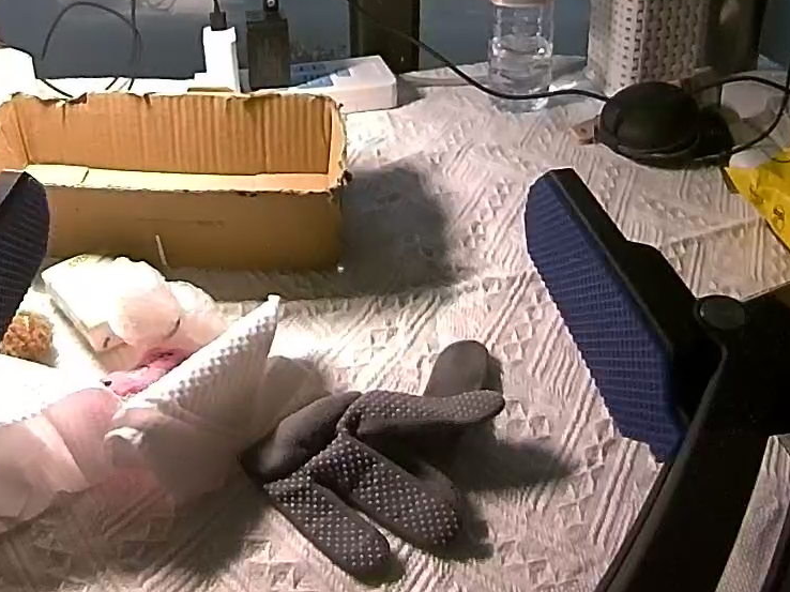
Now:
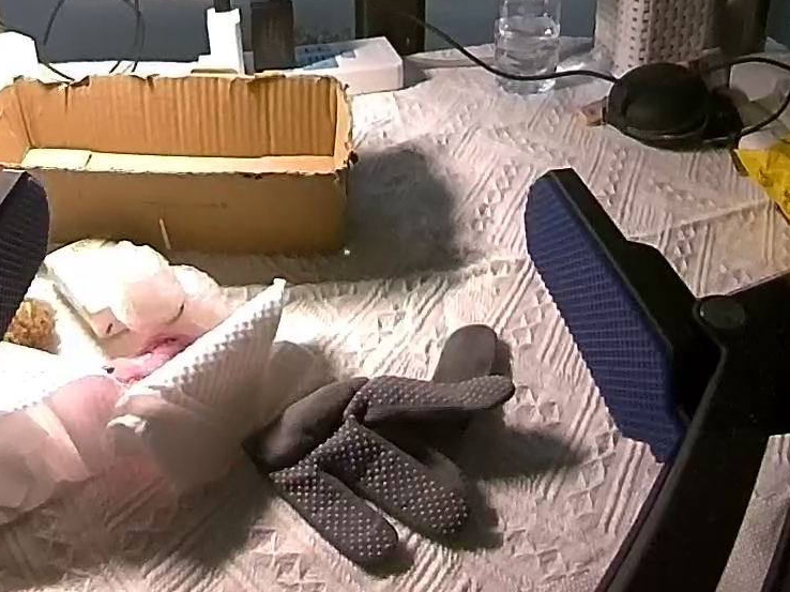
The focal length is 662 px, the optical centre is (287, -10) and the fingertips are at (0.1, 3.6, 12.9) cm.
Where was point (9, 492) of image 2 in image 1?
[7, 502]
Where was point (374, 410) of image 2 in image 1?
[367, 424]
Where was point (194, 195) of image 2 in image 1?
[190, 212]
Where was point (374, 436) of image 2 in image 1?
[366, 448]
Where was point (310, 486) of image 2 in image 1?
[304, 497]
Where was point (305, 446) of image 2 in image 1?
[299, 459]
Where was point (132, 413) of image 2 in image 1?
[129, 425]
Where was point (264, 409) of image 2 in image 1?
[259, 422]
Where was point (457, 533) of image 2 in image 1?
[448, 544]
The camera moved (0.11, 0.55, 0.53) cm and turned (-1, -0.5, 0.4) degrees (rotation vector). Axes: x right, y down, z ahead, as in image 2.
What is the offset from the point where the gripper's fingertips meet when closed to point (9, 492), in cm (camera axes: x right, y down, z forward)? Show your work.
In image 1: (7, 502)
Lens distortion: too large to triangulate
Estimated depth: about 20.7 cm
Right of the camera: about -12.2 cm
Down from the camera: about 22.0 cm
From the fingertips = (right, down, depth) - fingertips = (-12.2, 22.0, 20.7) - (0.1, 3.6, 12.9) = (-12.3, 18.4, 7.8) cm
Is that point where the fingertips would close? no
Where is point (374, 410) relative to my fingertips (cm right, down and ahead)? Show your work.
In image 1: (367, 424)
Lens distortion: too large to triangulate
Estimated depth: about 24.1 cm
Right of the camera: about 3.8 cm
Down from the camera: about 18.1 cm
From the fingertips = (right, down, depth) - fingertips = (3.8, 18.1, 24.1) - (0.1, 3.6, 12.9) = (3.7, 14.5, 11.2) cm
Is that point where the fingertips would close? no
